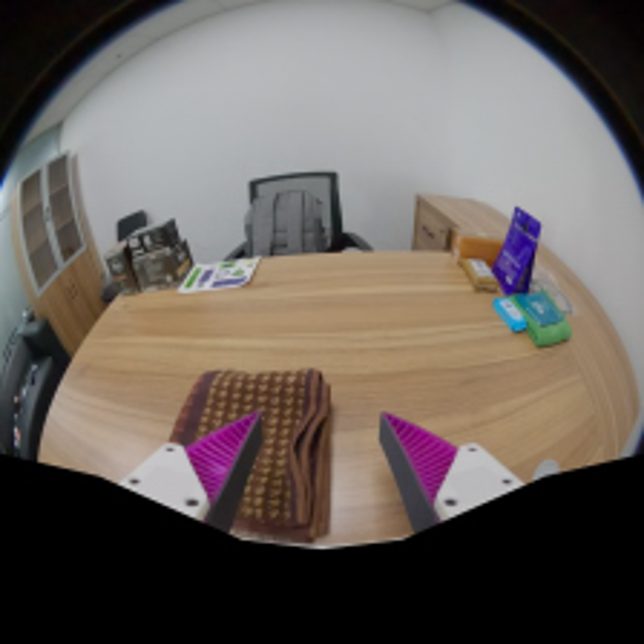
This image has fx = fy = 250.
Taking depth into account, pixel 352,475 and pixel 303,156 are 5.2 feet apart.
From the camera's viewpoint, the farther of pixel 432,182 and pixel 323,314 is pixel 432,182.
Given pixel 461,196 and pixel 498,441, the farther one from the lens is pixel 461,196.
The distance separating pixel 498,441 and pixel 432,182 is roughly 5.4 feet.
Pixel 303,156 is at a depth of 4.2 feet.
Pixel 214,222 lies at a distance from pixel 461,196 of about 5.7 feet.
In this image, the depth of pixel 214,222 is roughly 5.1 feet.
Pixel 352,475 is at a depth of 0.8 feet.
